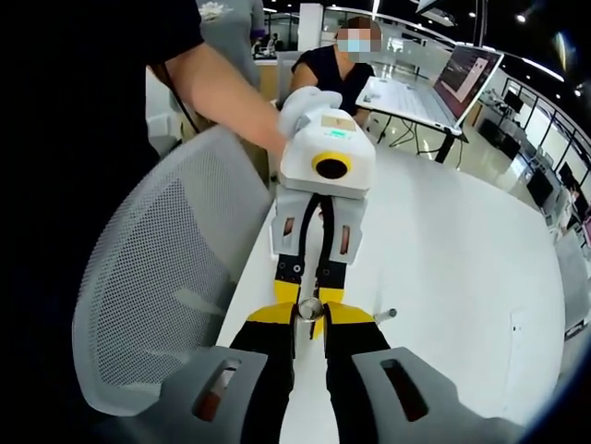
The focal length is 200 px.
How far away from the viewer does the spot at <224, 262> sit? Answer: 273mm
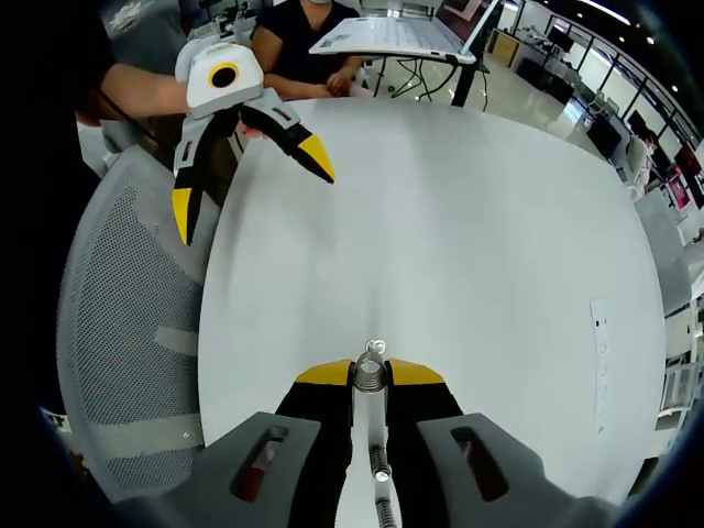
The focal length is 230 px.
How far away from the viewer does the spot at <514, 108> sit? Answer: 2056mm
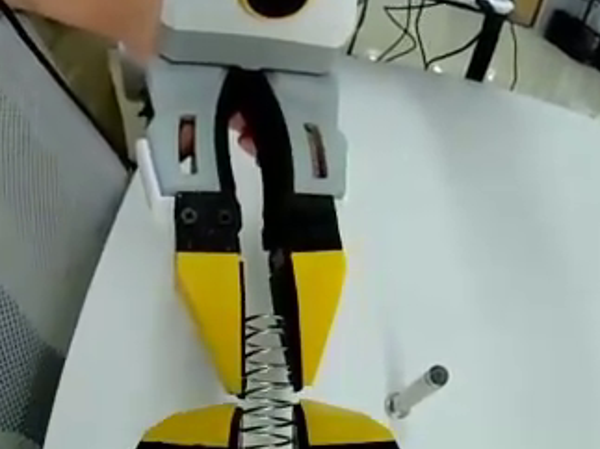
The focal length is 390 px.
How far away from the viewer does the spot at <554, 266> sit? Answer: 308mm
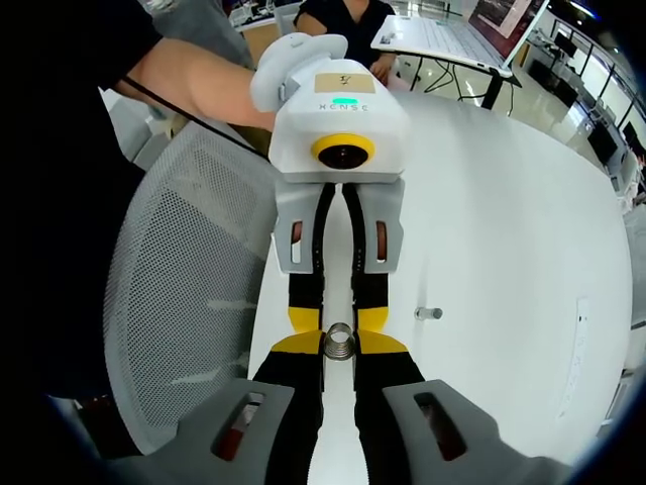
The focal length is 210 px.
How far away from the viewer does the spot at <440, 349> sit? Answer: 210mm
